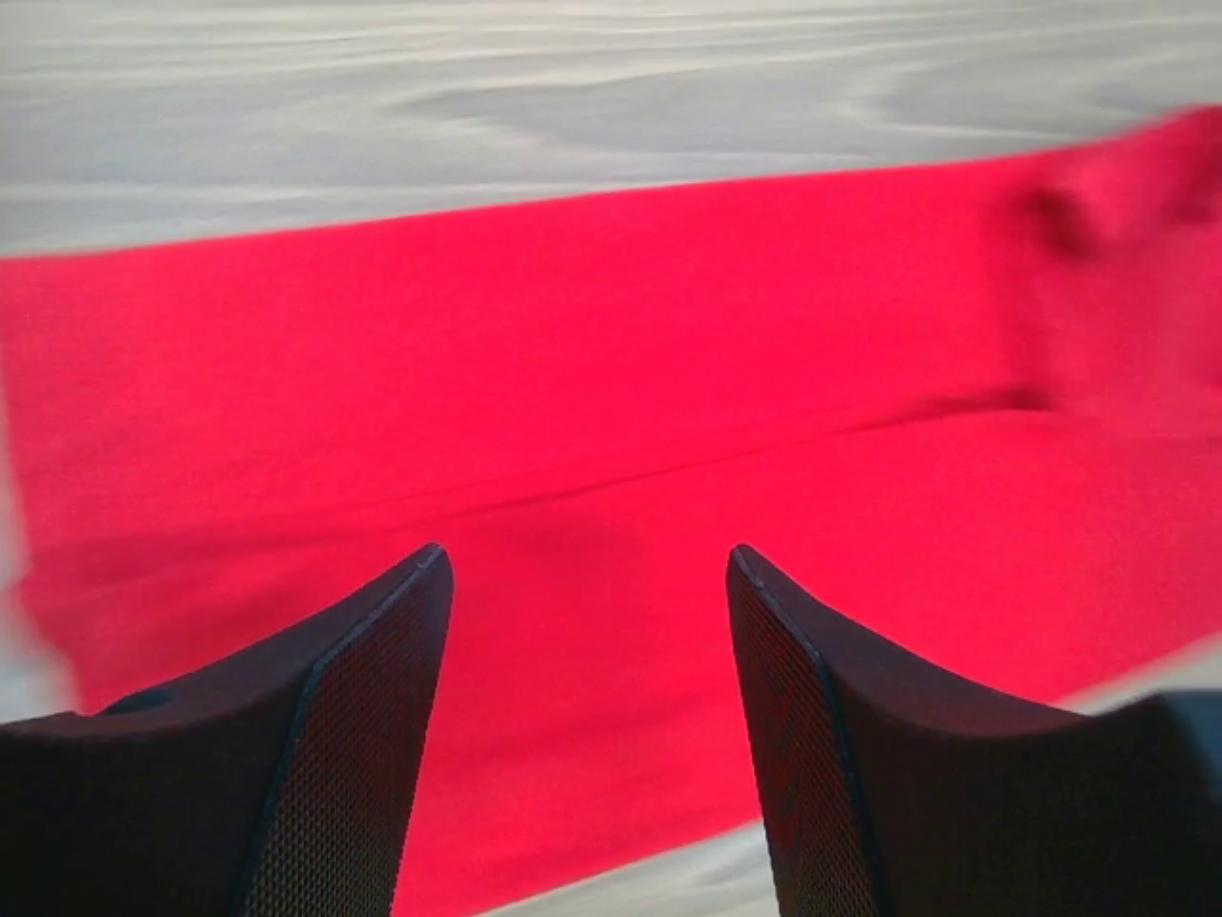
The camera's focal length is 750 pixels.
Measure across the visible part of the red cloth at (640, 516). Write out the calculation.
Real size: about 23.6 cm
Endpoints: (600, 197), (682, 844)
Size in pixels = sqrt((682 - 600)^2 + (844 - 197)^2) = 652 px
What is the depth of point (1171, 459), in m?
0.33
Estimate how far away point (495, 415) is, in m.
0.26
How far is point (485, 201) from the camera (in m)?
0.27
